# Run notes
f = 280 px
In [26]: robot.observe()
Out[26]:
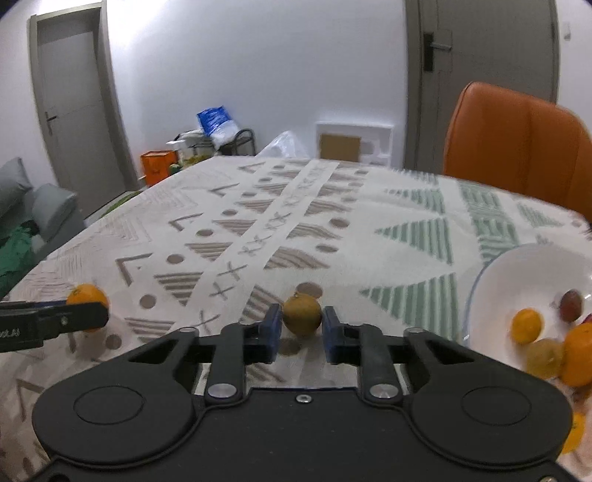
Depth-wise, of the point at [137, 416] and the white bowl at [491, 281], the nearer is the point at [137, 416].
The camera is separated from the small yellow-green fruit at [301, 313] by 13 cm.
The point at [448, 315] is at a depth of 16 cm.
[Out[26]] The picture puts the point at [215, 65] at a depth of 150 cm.
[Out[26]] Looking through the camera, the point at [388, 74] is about 120 cm away.
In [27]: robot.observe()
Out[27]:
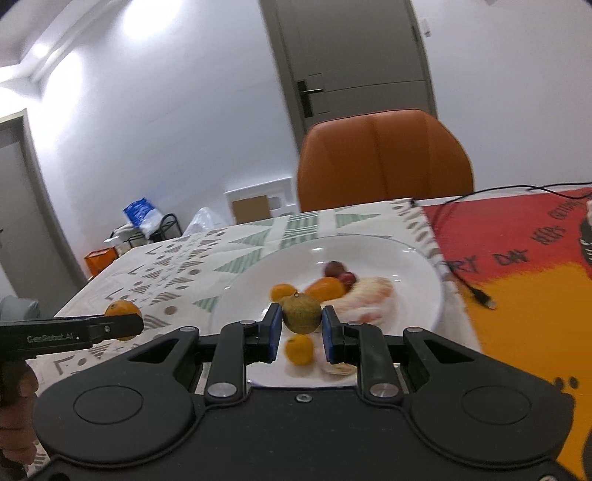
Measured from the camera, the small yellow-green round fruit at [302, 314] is 13 cm away.
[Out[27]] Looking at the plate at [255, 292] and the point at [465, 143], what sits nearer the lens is the plate at [255, 292].
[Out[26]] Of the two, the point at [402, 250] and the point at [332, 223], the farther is the point at [332, 223].
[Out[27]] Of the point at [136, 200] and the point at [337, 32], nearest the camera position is the point at [337, 32].
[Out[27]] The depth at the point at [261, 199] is 168 cm.
